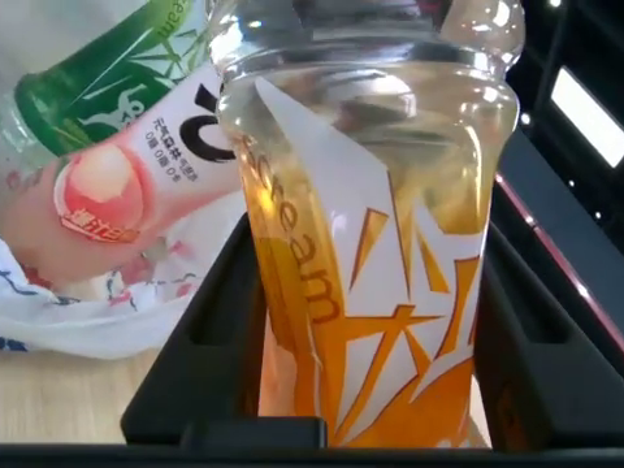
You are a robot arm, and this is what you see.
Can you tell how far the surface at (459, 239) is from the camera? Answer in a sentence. From the viewpoint of this photo, the surface at (459, 239) is 8.0 centimetres away.
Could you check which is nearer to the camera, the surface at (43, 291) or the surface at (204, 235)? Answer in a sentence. Comparing the surface at (43, 291) and the surface at (204, 235), the smaller distance from the camera belongs to the surface at (43, 291).
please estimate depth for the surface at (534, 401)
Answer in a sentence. The camera is separated from the surface at (534, 401) by 6.9 centimetres.
